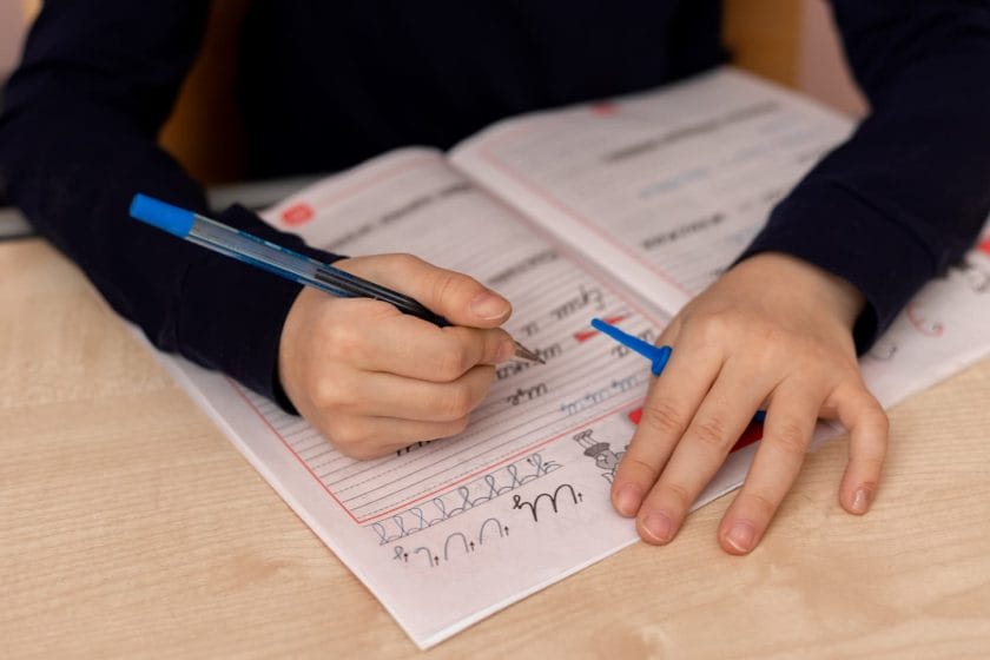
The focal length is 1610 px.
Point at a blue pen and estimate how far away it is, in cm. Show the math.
Position in the image: (276, 258)
Endpoints: (131, 205), (541, 361)
Size in pixels = √((541 − 131)² + (361 − 205)²) = 439 px
True size ≈ 11.5 cm
Depth = focal length × true size ÷ size in pixels = 1610 × 11.5 ÷ 439 = 42.2 cm
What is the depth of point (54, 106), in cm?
52.8
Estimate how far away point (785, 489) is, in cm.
40.7
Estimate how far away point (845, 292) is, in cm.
46.4
